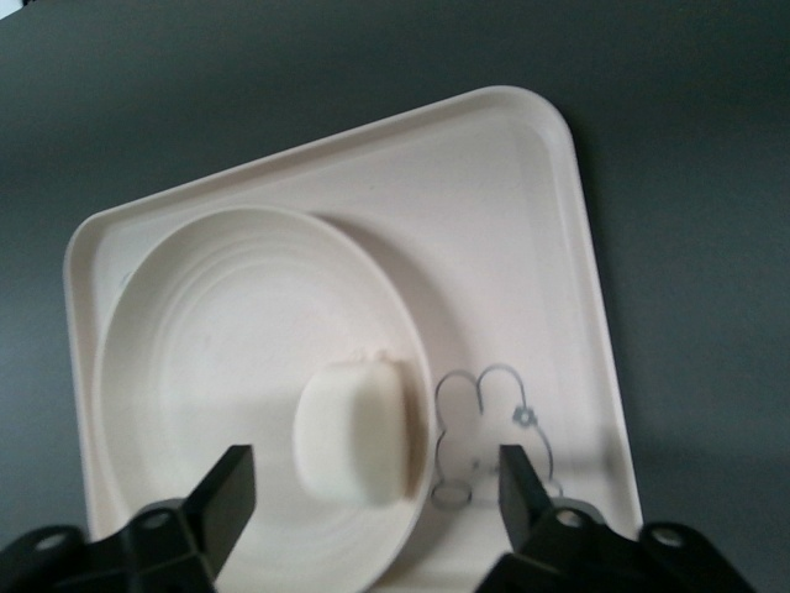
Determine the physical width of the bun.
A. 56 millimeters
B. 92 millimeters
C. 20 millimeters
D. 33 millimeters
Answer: A
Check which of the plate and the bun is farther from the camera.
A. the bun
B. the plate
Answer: B
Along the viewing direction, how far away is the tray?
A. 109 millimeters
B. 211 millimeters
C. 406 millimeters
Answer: B
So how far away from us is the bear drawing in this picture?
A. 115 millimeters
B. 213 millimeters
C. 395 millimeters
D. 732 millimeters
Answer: B
